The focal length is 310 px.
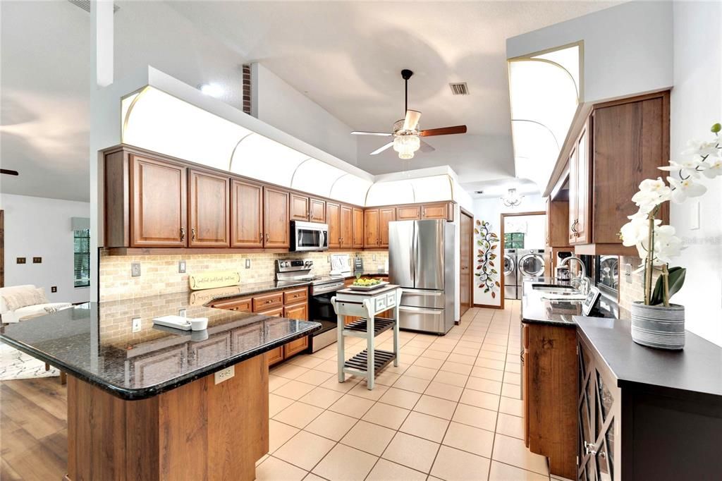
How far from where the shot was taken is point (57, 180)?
6387mm

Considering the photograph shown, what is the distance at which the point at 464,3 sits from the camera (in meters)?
2.46

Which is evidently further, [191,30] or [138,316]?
[191,30]

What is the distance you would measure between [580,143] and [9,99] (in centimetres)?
614

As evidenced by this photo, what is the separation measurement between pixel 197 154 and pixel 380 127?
3.65 metres

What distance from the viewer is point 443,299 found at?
4.94 metres

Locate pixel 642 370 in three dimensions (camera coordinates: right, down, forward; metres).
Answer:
(0.93, 0.43, 1.02)

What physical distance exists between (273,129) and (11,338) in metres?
2.90

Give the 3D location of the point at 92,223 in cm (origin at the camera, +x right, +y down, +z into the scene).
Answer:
(-231, -14, 265)

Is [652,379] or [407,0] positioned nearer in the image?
[652,379]

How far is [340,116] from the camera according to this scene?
577cm

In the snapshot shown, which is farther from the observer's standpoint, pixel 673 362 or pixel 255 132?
pixel 255 132

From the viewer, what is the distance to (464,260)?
6.37m

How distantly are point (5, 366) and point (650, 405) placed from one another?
232 inches

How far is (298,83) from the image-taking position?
4.49 meters

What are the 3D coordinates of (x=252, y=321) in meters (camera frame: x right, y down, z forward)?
(-0.65, 0.49, 1.85)

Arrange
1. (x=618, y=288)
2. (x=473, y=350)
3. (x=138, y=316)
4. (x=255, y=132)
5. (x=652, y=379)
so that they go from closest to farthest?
(x=652, y=379)
(x=138, y=316)
(x=618, y=288)
(x=255, y=132)
(x=473, y=350)

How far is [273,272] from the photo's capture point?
4383mm

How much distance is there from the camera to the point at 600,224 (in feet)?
5.89

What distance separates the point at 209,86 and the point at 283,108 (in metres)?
0.98

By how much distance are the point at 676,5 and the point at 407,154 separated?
7.93 ft

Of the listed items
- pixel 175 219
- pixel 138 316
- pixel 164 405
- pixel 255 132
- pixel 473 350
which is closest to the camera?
pixel 164 405

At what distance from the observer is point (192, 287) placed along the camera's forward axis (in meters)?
3.21
